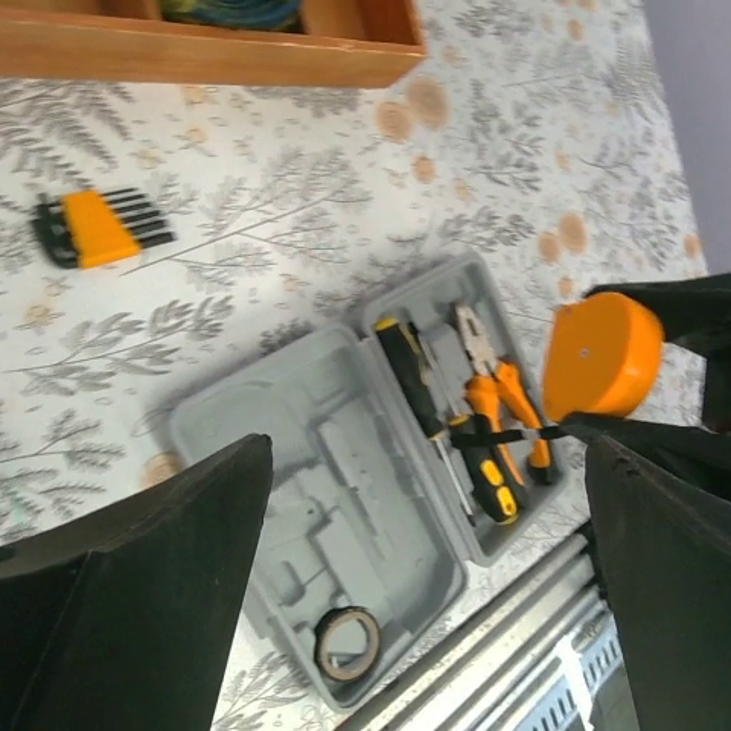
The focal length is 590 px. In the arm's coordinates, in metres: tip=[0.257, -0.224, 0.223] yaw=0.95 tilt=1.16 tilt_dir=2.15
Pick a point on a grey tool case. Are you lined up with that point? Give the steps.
Grey tool case: at (367, 529)
Going straight down, the gripper lands at: (172, 454)
Offset right in the picture ≈ 0.116 m
Offset up in the picture ≈ -0.044 m
Picture right, in the arm's axes = (cos(yaw), sin(yaw)) = (cos(0.95), sin(0.95)) = (0.582, 0.813)
Picture up, in the arm's axes = (-sin(yaw), cos(yaw)) = (-0.813, 0.582)
Move = offset right · picture right + offset up · picture up = 0.116 · (0.582, 0.813) + (-0.044) · (-0.813, 0.582) = (0.103, 0.069) m
New position = tip + move = (0.257, -0.224) + (0.103, 0.069) = (0.360, -0.155) m
Distance to move = √(0.103² + 0.069²) = 0.124 m
Lined up (within 0.02 m)? 0.124 ≥ 0.02, so no
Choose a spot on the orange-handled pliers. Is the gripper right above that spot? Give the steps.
Orange-handled pliers: at (495, 381)
Going straight down, the gripper lands at: (172, 454)
Offset right in the picture ≈ 0.213 m
Offset up in the picture ≈ 0.056 m
Picture right, in the arm's axes = (cos(yaw), sin(yaw)) = (cos(0.95), sin(0.95)) = (0.582, 0.813)
Picture up, in the arm's axes = (-sin(yaw), cos(yaw)) = (-0.813, 0.582)
Move = offset right · picture right + offset up · picture up = 0.213 · (0.582, 0.813) + 0.056 · (-0.813, 0.582) = (0.078, 0.206) m
New position = tip + move = (0.257, -0.224) + (0.078, 0.206) = (0.335, -0.018) m
Distance to move = √(0.078² + 0.206²) = 0.220 m
Lined up (within 0.02 m)? 0.220 ≥ 0.02, so no
